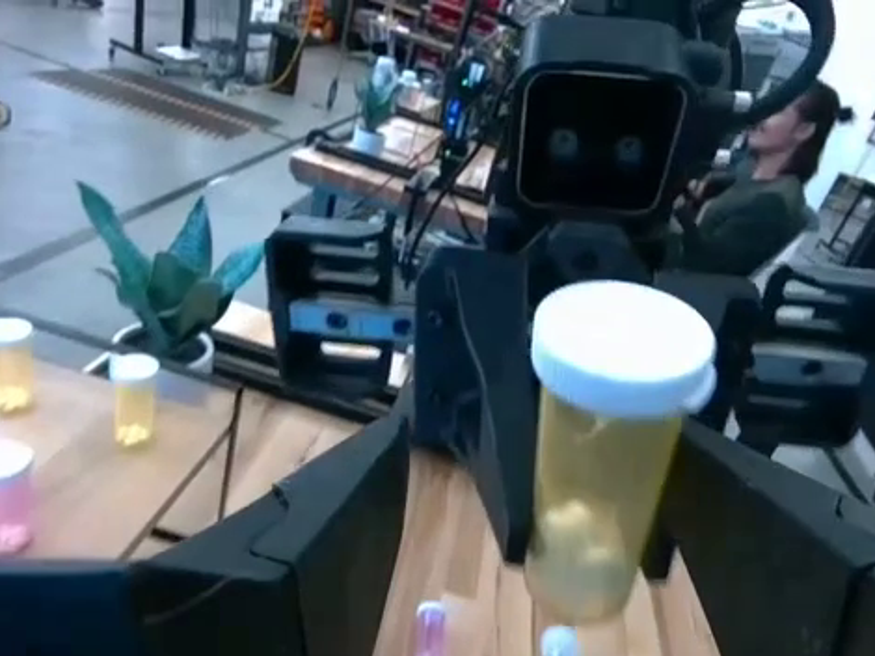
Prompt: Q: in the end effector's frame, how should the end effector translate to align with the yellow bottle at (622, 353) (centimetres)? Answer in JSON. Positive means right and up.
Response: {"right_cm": 0.9, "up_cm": 2.3}

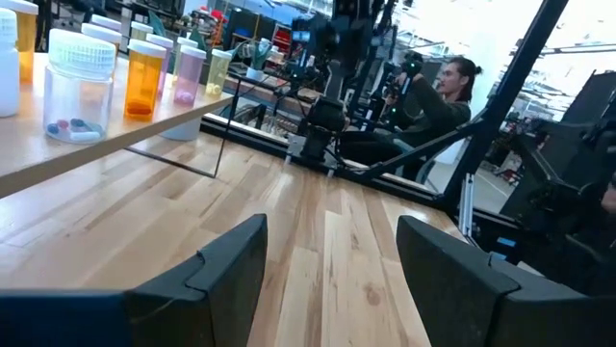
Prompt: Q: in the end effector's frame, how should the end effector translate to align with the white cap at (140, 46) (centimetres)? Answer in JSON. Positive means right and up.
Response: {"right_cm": -14.2, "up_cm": 6.8}

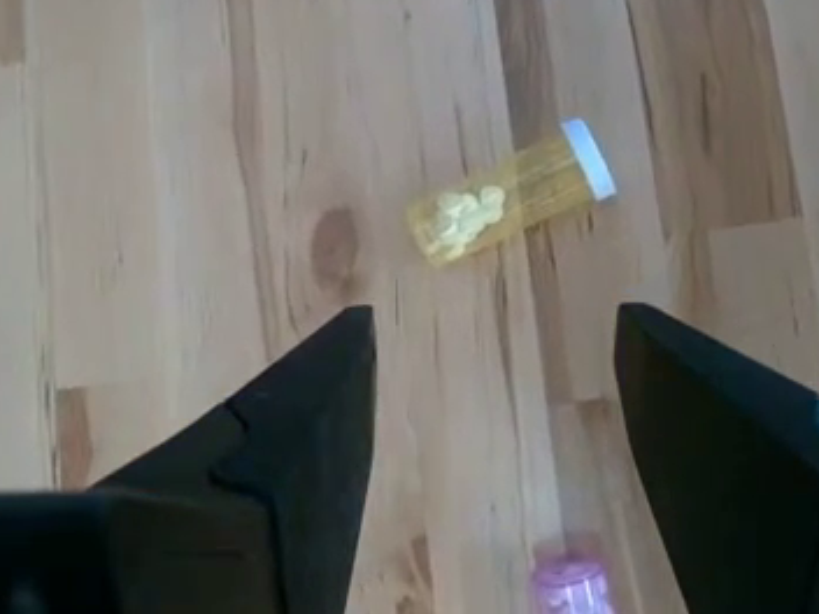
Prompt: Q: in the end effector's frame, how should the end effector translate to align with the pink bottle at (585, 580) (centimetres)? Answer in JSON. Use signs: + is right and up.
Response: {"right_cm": 3.6, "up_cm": -13.8}

